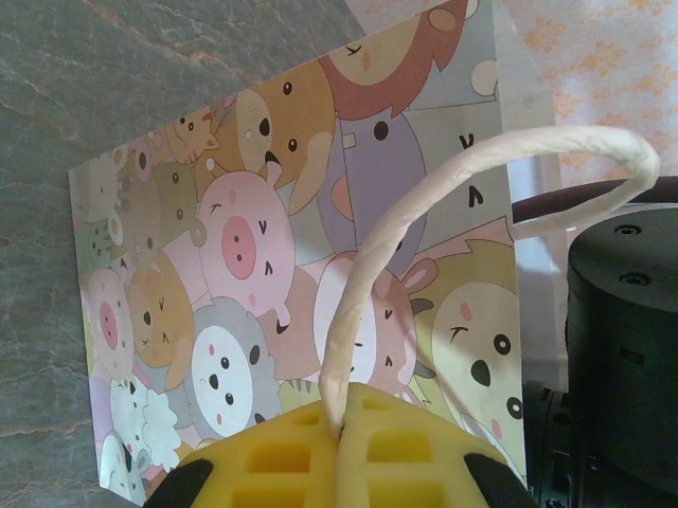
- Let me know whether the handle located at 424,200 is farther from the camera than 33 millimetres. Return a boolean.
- true
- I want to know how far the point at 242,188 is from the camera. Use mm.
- 165 millimetres
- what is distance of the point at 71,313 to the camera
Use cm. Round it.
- 27 centimetres
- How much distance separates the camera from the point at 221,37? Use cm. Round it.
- 39 centimetres
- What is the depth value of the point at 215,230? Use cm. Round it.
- 18 centimetres
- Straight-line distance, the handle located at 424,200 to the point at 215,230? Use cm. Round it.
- 12 centimetres
